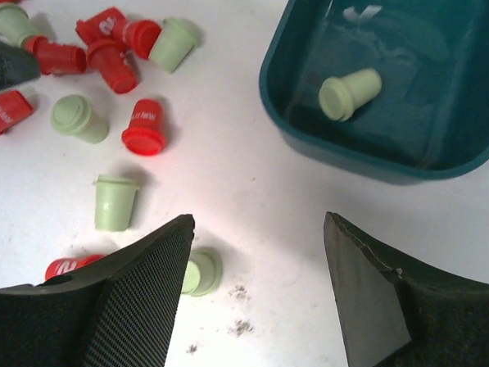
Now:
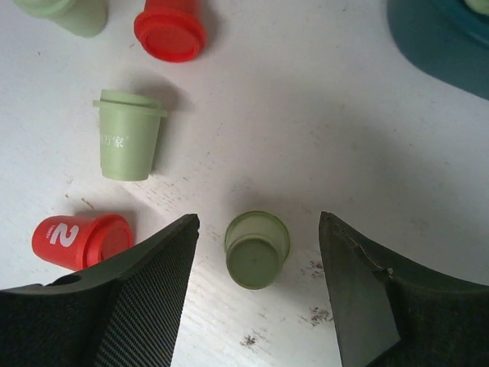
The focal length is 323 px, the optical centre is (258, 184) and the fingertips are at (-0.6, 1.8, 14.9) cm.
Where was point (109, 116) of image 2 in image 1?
[102, 190]
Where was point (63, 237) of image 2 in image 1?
[66, 269]
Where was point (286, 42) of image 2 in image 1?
[216, 142]
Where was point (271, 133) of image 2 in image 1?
[207, 199]
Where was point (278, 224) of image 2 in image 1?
[211, 258]
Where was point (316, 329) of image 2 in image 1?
[240, 338]
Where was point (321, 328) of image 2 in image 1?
[244, 337]
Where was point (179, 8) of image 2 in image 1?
[149, 126]
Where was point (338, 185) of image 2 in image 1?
[253, 231]
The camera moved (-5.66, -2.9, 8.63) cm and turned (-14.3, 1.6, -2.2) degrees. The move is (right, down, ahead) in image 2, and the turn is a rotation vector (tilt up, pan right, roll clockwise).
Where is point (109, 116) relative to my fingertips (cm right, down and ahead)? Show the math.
Same point in image 1: (102, 190)
Lens distortion: small
Corrected for the turn = (102, 190) rotated by (14.3, -1.6, 2.2) degrees = (87, 101)
Disparity in x = 87 - 109 = -22 px
Pixels from centre = 87 - 258 = -171 px
Depth = (focal length * move right - pixels from centre * move ahead) / disparity = (323 * (-5.66) - (-171) * 8.63) / (-22) = (-1828.18 - (-1475.73)) / (-22) = -352.45 / (-22) = 16.0 cm
Right of the camera = (x - centre x) * depth / focal length = (109 - 258) * 16.0 / 323 = -7.4 cm
Down from the camera = (y - centre y) * depth / focal length = (116 - 184) * 16.0 / 323 = -3.4 cm
Offset = (right, down, depth) - fingertips = (-7.4, -3.4, 16.0) - (-0.6, 1.8, 14.9) = (-6.8, -5.2, 1.1) cm
Is that point where the fingertips would close? no
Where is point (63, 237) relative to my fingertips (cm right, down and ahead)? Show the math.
Same point in image 1: (66, 269)
Lens distortion: small
Corrected for the turn = (66, 269) rotated by (14.3, -1.6, 2.2) degrees = (58, 180)
Disparity in y = 180 - 237 = -57 px
Pixels from centre = 180 - 184 = -4 px
Depth = (focal length * move down - pixels from centre * move ahead) / disparity = (323 * (-2.9) - (-4) * 8.63) / (-57) = (-936.7 - (-34.52)) / (-57) = -902.18 / (-57) = 15.8 cm
Right of the camera: about -9.7 cm
Down from the camera: about 2.6 cm
Offset = (right, down, depth) - fingertips = (-9.7, 2.6, 15.8) - (-0.6, 1.8, 14.9) = (-9.1, 0.8, 0.9) cm
Is that point where the fingertips would close? no
